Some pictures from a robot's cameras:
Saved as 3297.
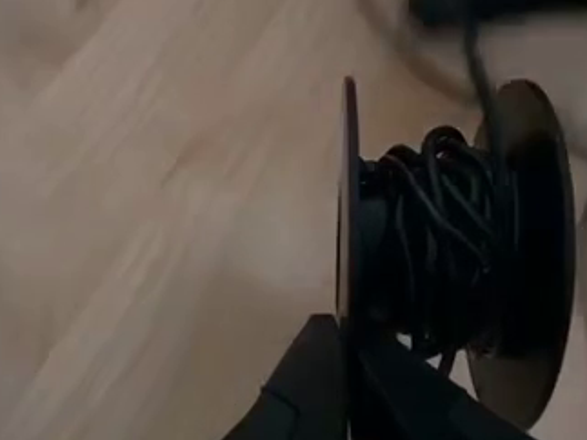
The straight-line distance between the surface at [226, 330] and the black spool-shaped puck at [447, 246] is 3.2 in.
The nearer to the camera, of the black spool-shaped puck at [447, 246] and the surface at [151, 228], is the black spool-shaped puck at [447, 246].
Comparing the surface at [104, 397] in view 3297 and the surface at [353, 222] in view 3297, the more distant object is the surface at [104, 397] in view 3297.
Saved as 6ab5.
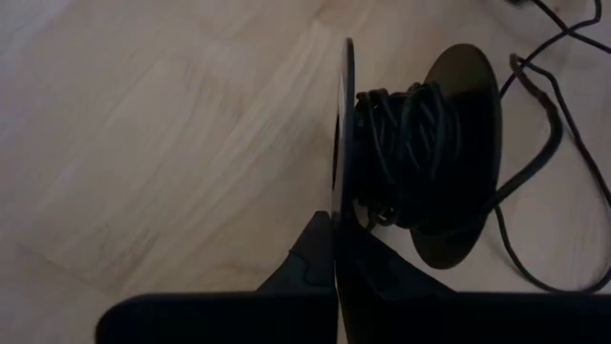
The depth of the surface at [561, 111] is 6.6 in.
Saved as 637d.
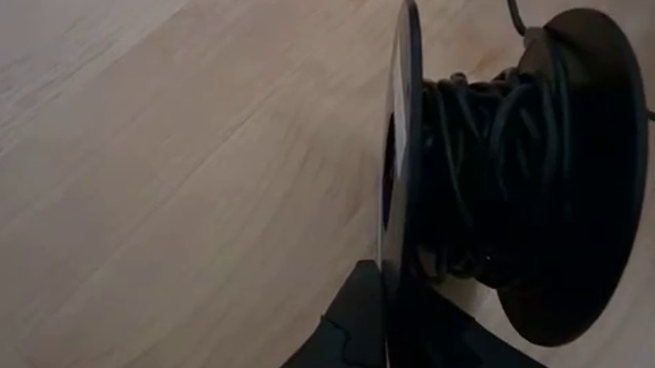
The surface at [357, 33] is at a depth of 5.9 in.
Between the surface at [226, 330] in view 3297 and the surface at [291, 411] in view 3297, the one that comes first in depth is the surface at [291, 411] in view 3297.
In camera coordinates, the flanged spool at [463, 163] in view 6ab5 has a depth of 3.6 in.
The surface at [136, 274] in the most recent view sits 4.6 in from the camera.
